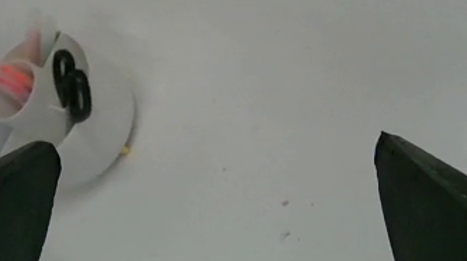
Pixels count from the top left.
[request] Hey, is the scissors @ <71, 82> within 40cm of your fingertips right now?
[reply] Yes.
